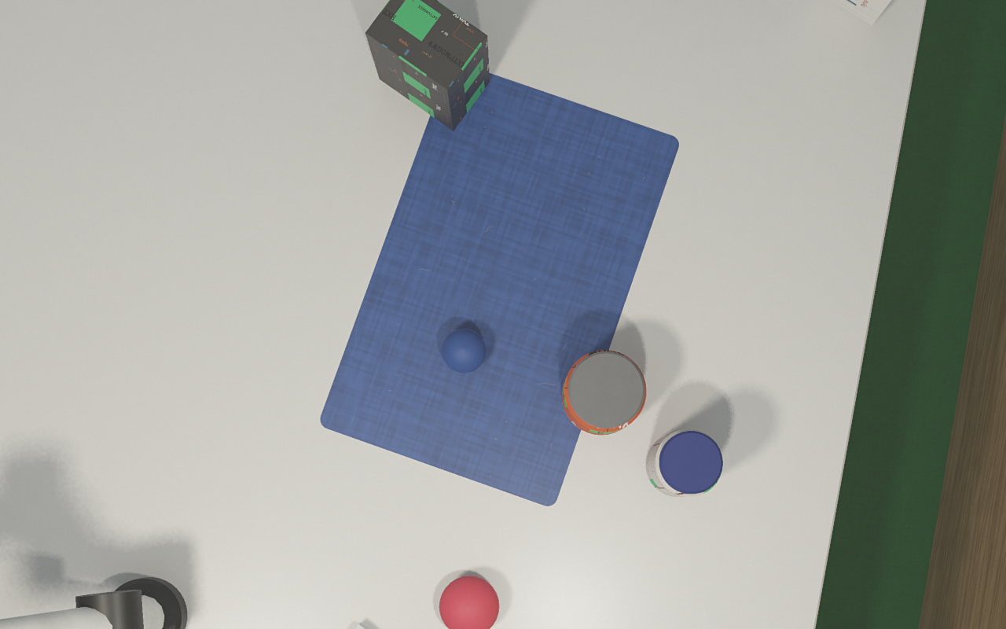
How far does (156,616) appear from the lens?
1.441 m

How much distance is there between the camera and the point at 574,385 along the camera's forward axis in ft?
4.710

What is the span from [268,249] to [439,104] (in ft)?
0.744

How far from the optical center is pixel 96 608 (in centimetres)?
133.6

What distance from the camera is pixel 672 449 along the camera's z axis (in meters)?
1.397

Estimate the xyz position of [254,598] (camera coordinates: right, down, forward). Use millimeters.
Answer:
(-238, 272, 1510)

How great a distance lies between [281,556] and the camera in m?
1.514

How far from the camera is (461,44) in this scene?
140.7cm

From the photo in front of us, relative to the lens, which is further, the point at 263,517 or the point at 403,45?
the point at 263,517

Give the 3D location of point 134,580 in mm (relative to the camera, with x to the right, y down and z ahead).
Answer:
(-346, 249, 1480)

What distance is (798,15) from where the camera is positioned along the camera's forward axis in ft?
5.162

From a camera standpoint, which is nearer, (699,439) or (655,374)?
(699,439)

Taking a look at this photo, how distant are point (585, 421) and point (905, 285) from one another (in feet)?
2.996

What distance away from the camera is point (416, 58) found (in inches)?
55.34

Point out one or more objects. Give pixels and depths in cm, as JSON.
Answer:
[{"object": "box", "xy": [430, 57], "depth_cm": 140.6}, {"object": "ball", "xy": [469, 604], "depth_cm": 145.2}]

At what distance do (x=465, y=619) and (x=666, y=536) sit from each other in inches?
8.33

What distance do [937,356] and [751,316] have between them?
0.740 meters
